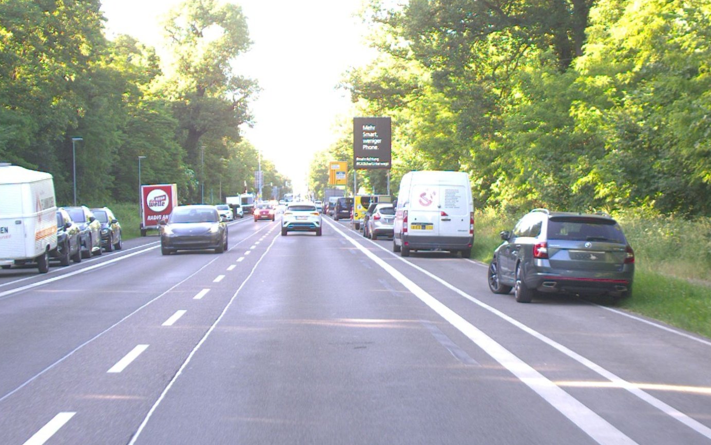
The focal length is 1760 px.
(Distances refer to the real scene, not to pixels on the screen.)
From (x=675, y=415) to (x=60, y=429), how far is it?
4.41 metres

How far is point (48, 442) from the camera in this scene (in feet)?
35.9

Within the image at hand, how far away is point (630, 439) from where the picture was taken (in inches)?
449

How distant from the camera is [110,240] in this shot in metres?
52.5

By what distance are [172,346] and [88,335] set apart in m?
2.19

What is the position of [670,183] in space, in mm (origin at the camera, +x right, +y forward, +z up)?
(8764, 48986, 1088)

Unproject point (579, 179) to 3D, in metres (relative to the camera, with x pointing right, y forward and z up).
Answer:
(8.74, 68.72, 1.66)

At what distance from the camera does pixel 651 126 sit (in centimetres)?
5038

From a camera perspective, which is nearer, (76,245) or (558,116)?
(76,245)

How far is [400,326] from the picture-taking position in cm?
2129

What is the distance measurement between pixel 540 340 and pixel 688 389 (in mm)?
4896

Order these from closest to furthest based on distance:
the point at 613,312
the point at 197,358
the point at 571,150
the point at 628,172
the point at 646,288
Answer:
the point at 197,358
the point at 613,312
the point at 646,288
the point at 628,172
the point at 571,150

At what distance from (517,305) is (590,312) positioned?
58.5 inches

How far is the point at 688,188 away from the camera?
160ft

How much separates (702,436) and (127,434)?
12.3ft

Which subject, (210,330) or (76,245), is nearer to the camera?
(210,330)

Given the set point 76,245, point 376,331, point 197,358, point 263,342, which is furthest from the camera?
point 76,245

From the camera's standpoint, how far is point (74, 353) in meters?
17.3

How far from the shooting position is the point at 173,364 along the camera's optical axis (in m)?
16.1

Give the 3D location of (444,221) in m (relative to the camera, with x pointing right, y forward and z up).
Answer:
(2.49, 49.11, 0.03)

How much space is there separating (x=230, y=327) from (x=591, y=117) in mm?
48171

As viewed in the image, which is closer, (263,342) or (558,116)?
(263,342)

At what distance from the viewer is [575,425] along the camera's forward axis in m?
12.0
